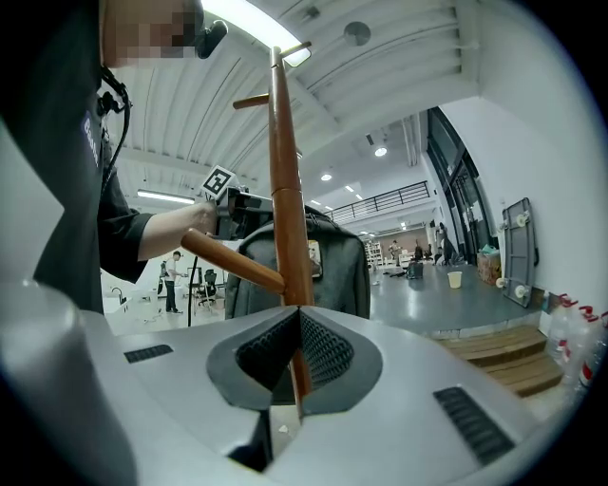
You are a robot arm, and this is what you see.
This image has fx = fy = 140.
Relative to the camera, the spot at pixel (378, 124) is deeper than the spot at pixel (210, 216) by 44.1 in.
From the viewpoint of this photo, the pole near (284, 189) is 5.4 in away.
Depth comparison of the spot at pixel (200, 213) and the spot at pixel (408, 134): the farther is the spot at pixel (408, 134).
